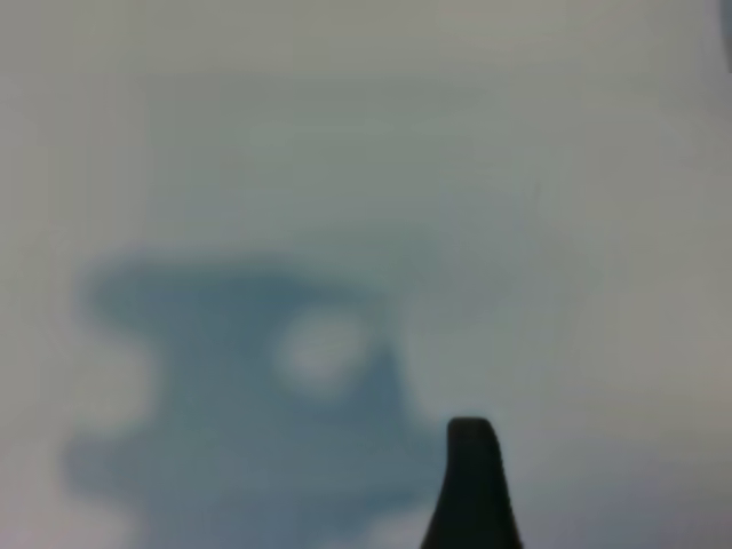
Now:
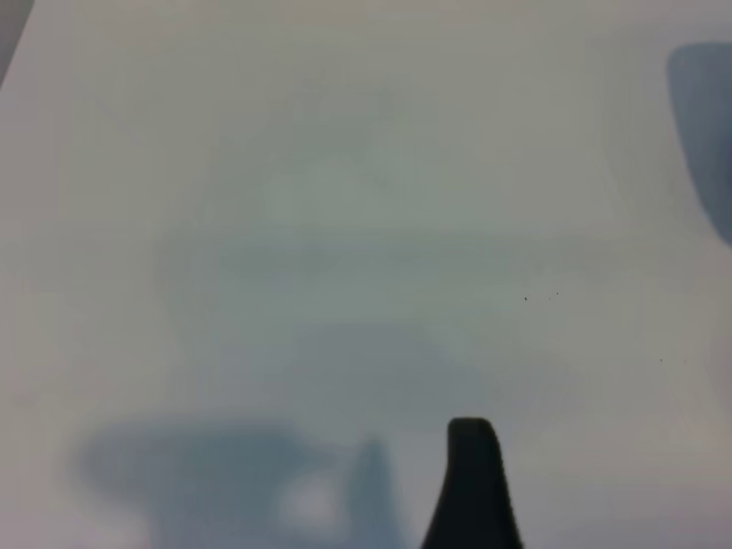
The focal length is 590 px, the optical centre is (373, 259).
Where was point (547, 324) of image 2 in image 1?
[564, 232]
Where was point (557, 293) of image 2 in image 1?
[578, 197]
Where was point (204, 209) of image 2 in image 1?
[178, 94]
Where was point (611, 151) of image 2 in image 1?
[655, 23]
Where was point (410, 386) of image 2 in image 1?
[411, 300]
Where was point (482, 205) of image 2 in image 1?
[500, 90]
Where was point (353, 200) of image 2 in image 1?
[351, 84]
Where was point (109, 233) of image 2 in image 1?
[71, 123]
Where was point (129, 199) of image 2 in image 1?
[91, 80]
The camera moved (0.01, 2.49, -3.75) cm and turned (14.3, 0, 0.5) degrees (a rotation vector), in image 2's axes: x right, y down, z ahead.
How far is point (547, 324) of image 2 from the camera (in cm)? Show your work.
Same point in image 1: (564, 232)
Lens distortion: small
Without the rotation = (564, 232) rotated by (-14.3, 0, -0.5) degrees = (568, 379)
Disparity in y = 379 - 324 = 55 px
Pixels from centre = 379 - 259 = 120 px
Depth = (focal length × move down - pixels from centre × move ahead) / disparity = (590 × 2.49 - 120 × (-3.75)) / 55 = (1469.1 - (-450)) / 55 = 1919.1 / 55 = 34.9 cm
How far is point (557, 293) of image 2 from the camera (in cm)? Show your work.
Same point in image 1: (578, 197)
Lens distortion: small
Without the rotation = (578, 197) rotated by (-14.3, 0, -0.5) degrees = (579, 343)
Disparity in y = 343 - 293 = 50 px
Pixels from centre = 343 - 259 = 84 px
Depth = (focal length × move down - pixels from centre × move ahead) / disparity = (590 × 2.49 - 84 × (-3.75)) / 50 = (1469.1 - (-315)) / 50 = 1784.1 / 50 = 35.7 cm
